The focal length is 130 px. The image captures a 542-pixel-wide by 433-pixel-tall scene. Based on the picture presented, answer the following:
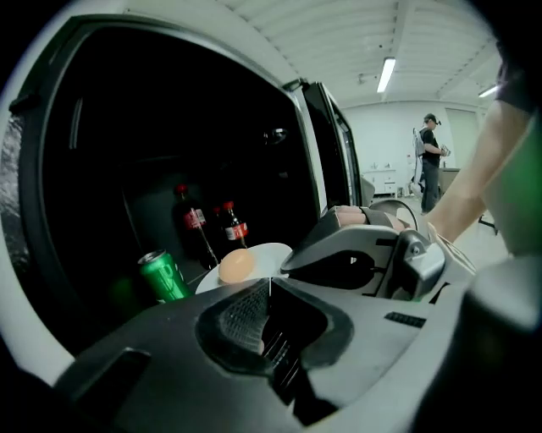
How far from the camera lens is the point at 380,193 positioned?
2.783m

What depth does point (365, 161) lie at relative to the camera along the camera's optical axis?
297.5cm

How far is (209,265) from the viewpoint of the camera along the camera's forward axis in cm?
33.3

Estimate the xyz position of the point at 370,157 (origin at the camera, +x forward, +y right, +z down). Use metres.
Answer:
(2.872, 2.832, -1.634)

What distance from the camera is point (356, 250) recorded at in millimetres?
84

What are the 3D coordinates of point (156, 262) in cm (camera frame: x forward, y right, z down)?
(15.6, -18.0, 7.5)

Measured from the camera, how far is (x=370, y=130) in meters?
2.633

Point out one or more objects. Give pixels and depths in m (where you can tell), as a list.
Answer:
- plate (266,253)
- person (430,161)
- green can (163,275): 0.161 m

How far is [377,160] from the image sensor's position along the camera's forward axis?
2786 millimetres

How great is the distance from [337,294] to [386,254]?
0.170 feet

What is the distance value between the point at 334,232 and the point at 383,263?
0.052m

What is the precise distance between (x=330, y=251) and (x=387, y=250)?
46 millimetres

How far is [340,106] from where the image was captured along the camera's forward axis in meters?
2.736

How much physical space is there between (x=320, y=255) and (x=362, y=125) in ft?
14.767

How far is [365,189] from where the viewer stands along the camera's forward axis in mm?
1139
